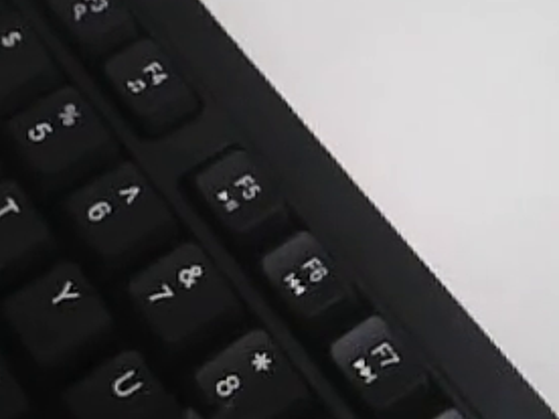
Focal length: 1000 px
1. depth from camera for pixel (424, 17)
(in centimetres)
22.3cm
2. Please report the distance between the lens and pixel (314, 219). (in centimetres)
17.6cm
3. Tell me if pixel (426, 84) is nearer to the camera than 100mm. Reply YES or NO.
NO
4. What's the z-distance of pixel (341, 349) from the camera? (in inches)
6.4in
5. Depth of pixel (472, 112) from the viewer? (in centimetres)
21.5cm
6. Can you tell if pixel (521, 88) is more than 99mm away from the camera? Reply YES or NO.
YES
